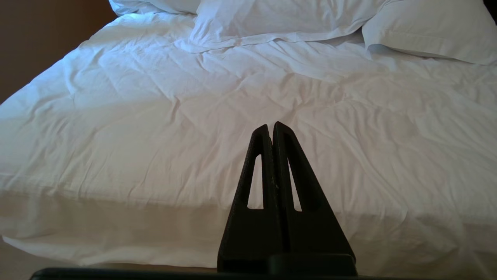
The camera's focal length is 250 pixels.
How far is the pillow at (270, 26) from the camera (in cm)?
91.6
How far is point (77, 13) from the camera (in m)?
1.679
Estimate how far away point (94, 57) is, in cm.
86.2
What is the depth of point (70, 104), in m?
0.662
